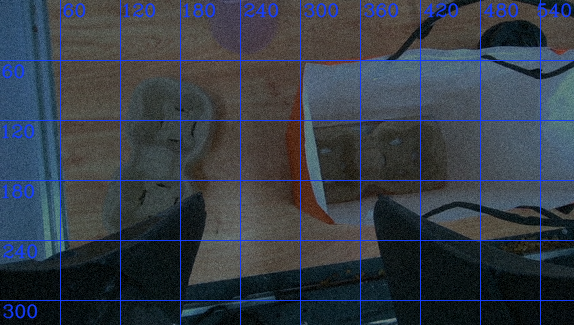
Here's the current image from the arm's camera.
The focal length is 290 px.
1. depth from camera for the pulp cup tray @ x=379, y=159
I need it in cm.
41.3
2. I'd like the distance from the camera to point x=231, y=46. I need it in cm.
43.3
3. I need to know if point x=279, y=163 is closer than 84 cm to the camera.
Yes
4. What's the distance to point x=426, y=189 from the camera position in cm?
40.6
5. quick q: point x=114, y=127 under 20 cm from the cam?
No
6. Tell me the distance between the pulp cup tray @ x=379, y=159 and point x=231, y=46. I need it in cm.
27.2
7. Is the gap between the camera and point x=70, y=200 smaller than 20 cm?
No
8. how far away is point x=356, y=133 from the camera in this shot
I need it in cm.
42.1
